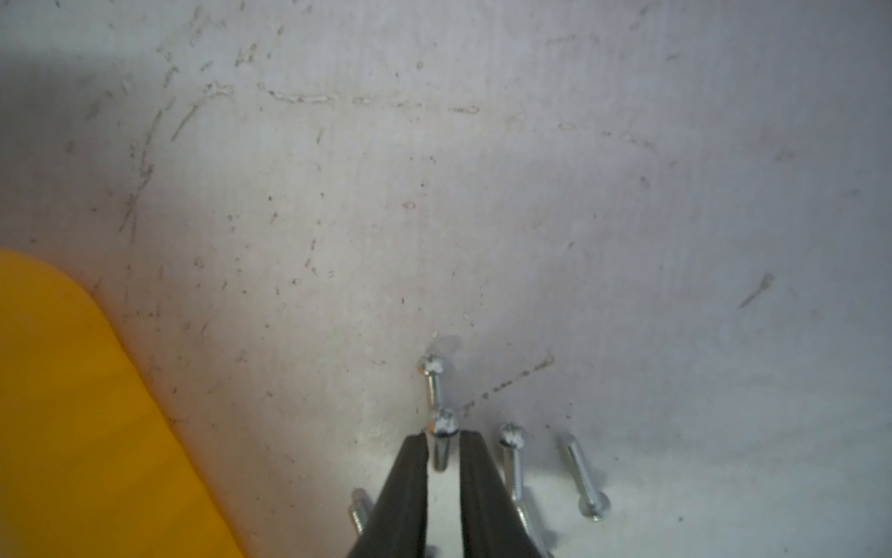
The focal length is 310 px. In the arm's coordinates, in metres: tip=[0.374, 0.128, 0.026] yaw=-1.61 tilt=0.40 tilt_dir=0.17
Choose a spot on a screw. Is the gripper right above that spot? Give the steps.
Screw: at (442, 452)
Going straight down, the gripper lands at: (444, 435)
Offset right in the image ≈ -0.001 m
Offset up in the image ≈ -0.006 m
Image right, in the arm's axes = (cos(yaw), sin(yaw)) = (cos(-1.61), sin(-1.61)) = (-0.039, -0.999)
Image up, in the arm's axes = (-sin(yaw), cos(yaw)) = (0.999, -0.039)
Move = offset right × image right + offset up × image up = -0.001 × (-0.039, -0.999) + (-0.006) × (0.999, -0.039) = (-0.006, 0.001) m
Goal = tip + move = (0.374, 0.128) + (-0.006, 0.001) = (0.368, 0.129) m
Length of the move = √((-0.006)² + 0.001²) = 0.006 m
Lined up (within 0.02 m)? 0.006 < 0.02, so yes
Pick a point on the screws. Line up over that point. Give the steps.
Screws: at (584, 476)
Going straight down, the gripper lands at: (444, 435)
Offset right in the image ≈ 0.047 m
Offset up in the image ≈ -0.012 m
Image right, in the arm's axes = (cos(yaw), sin(yaw)) = (cos(-1.61), sin(-1.61)) = (-0.039, -0.999)
Image up, in the arm's axes = (-sin(yaw), cos(yaw)) = (0.999, -0.039)
Move = offset right × image right + offset up × image up = 0.047 × (-0.039, -0.999) + (-0.012) × (0.999, -0.039) = (-0.014, -0.046) m
Goal = tip + move = (0.374, 0.128) + (-0.014, -0.046) = (0.360, 0.082) m
Length of the move = √((-0.014)² + (-0.046)²) = 0.048 m
Lined up before the move (within 0.02 m)? 0.048 ≥ 0.02, so no
